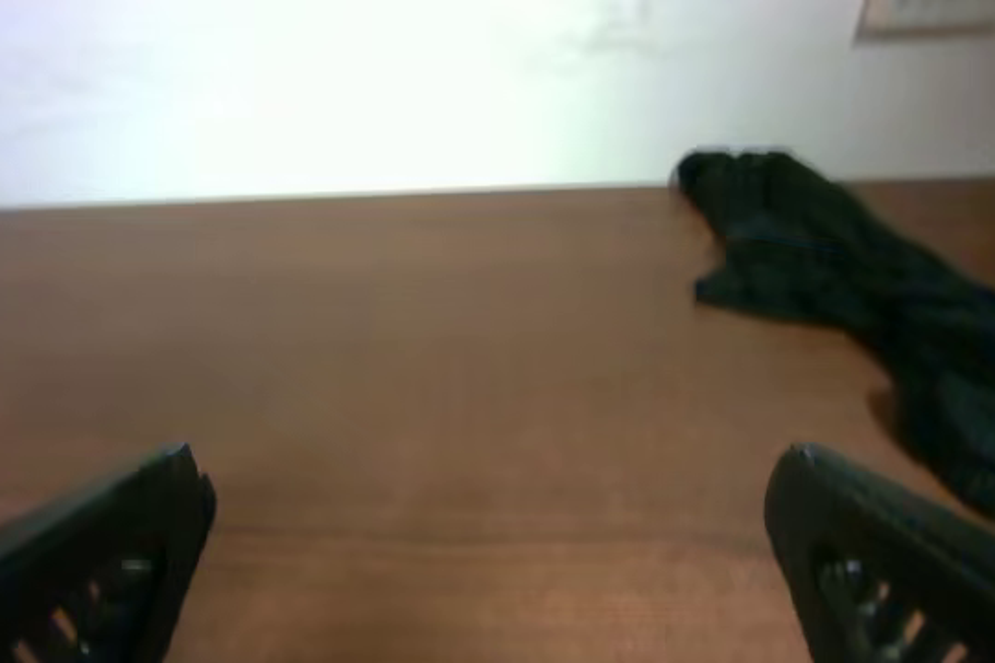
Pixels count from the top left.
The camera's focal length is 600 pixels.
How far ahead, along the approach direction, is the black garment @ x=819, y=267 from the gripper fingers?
Approx. 34.3 centimetres.
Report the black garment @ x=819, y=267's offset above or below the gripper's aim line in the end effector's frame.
You'd move 6.8 centimetres down.
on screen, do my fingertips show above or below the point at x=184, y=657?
In the image, the fingertips are above the point at x=184, y=657.
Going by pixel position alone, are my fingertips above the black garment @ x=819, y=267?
No.
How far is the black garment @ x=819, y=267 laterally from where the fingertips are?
Probably 24.1 centimetres right.
